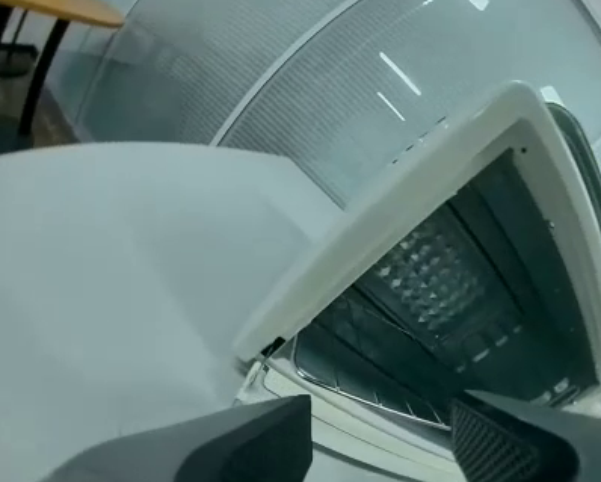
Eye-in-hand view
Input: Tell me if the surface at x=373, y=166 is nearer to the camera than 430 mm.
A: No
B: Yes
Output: A: No
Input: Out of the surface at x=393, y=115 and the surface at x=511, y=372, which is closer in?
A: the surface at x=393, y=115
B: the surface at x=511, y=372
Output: B: the surface at x=511, y=372
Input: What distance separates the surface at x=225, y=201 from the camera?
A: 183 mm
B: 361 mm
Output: B: 361 mm
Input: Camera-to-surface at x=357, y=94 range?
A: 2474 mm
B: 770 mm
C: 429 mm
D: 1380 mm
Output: B: 770 mm
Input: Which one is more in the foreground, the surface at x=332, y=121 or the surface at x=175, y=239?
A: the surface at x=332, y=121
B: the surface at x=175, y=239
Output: B: the surface at x=175, y=239
